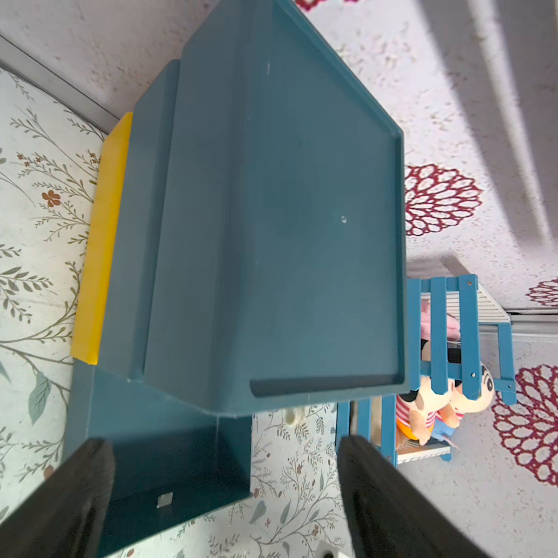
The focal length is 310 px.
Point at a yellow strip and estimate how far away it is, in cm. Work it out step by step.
Position in the image: (85, 340)
Edge pixels: (83, 361), (119, 122)
Apparent size = sqrt((119 - 83)**2 + (361 - 122)**2) = 242 px
Actual size ~ 18.9 cm
Distance from the camera = focal length * actual size / apparent size = 310 * 18.9 / 242 = 24.2 cm
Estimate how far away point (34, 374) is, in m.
0.27
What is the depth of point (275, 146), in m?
0.17
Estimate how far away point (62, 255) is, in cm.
29.0
